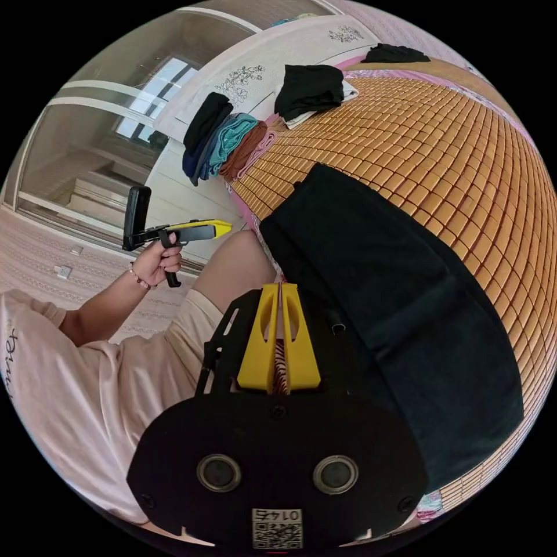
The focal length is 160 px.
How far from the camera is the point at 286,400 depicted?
0.156 ft

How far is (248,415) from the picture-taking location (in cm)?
4.3

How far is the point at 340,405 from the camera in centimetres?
4.5

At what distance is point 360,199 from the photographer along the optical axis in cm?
25.4

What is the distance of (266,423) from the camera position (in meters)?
0.041

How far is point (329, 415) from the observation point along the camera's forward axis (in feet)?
0.139

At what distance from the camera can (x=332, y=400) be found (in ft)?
0.153

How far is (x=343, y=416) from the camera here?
0.041 metres

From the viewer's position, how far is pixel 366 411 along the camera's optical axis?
4.1cm

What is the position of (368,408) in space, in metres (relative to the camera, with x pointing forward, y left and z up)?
(0.042, -0.031, -0.043)
